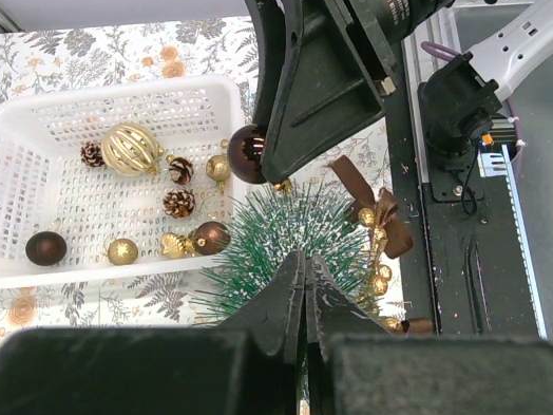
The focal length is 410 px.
The gripper's remaining advance to be level with the dark brown ball at x=210, y=238 is 9.2 in.
Ignoring sideways offset, the brown bow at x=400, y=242 is ahead of the fingertips along the gripper's axis by 4.2 in.
The dark brown ball at x=210, y=238 is positioned to the gripper's left.
To line up with the brown bow, the gripper must shift right.
